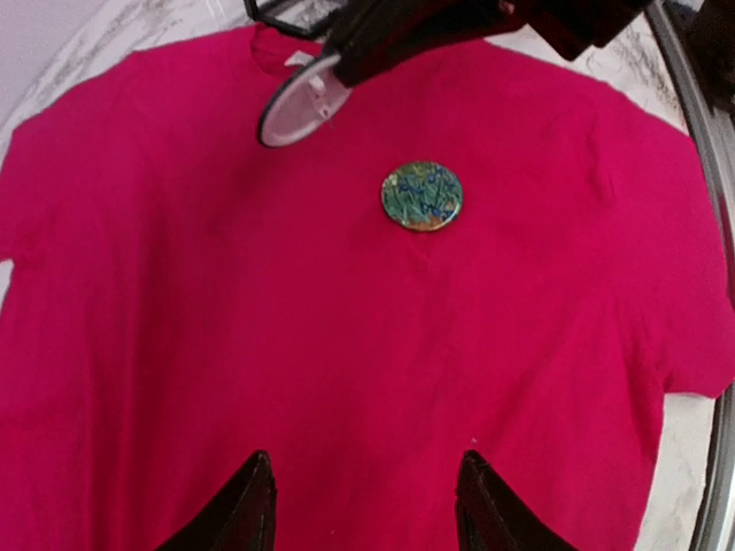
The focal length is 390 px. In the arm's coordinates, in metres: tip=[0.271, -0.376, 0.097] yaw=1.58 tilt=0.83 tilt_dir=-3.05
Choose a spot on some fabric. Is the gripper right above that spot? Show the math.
Fabric: at (221, 301)
Where the gripper would land: (381, 451)
Gap right in the picture ≈ -0.084 m
Gap up in the picture ≈ 0.073 m
Picture right, in the arm's axes = (cos(yaw), sin(yaw)) = (cos(1.58), sin(1.58)) = (-0.009, 1.000)
Picture up, in the arm's axes = (-sin(yaw), cos(yaw)) = (-1.000, -0.009)
Move = gap right × picture right + gap up × picture up = -0.084 × (-0.009, 1.000) + 0.073 × (-1.000, -0.009) = (-0.072, -0.085) m
Target = tip + move = (0.271, -0.376) + (-0.072, -0.085) = (0.199, -0.461) m
Length of the move = √((-0.072)² + (-0.085)²) = 0.111 m
Lined up (within 0.02 m)? 0.111 ≥ 0.02, so no
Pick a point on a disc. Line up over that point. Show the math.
Disc: at (310, 98)
Where the gripper would land: (381, 451)
Gap right in the picture ≈ -0.015 m
Gap up in the picture ≈ 0.106 m
Picture right, in the arm's axes = (cos(yaw), sin(yaw)) = (cos(1.58), sin(1.58)) = (-0.009, 1.000)
Picture up, in the arm's axes = (-sin(yaw), cos(yaw)) = (-1.000, -0.009)
Move = gap right × picture right + gap up × picture up = -0.015 × (-0.009, 1.000) + 0.106 × (-1.000, -0.009) = (-0.106, -0.016) m
Target = tip + move = (0.271, -0.376) + (-0.106, -0.016) = (0.165, -0.392) m
Length of the move = √((-0.106)² + (-0.016)²) = 0.107 m
Lined up already (within 0.02 m)? 0.107 ≥ 0.02, so no
